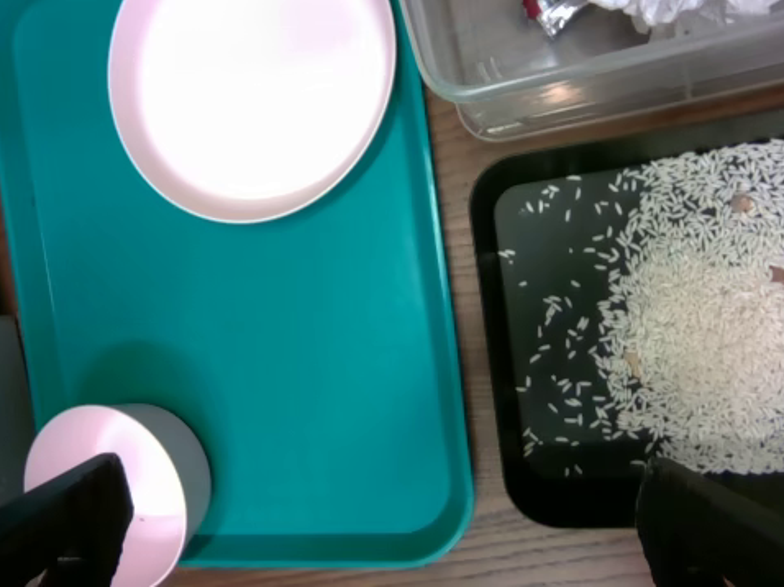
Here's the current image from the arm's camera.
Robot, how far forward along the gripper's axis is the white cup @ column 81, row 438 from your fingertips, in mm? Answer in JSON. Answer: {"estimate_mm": 199}
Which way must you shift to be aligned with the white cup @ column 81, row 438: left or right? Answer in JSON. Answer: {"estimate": "left"}
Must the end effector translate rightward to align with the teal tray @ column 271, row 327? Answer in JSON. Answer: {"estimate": false}
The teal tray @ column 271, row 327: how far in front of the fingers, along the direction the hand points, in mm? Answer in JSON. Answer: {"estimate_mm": 227}
